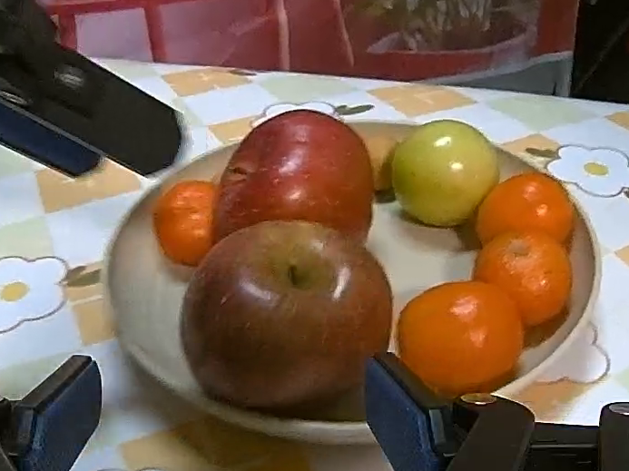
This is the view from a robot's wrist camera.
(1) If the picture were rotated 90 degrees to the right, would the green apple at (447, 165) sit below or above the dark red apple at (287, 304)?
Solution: Below.
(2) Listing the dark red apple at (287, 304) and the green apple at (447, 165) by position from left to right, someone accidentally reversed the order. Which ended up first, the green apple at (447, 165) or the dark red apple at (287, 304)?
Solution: The green apple.
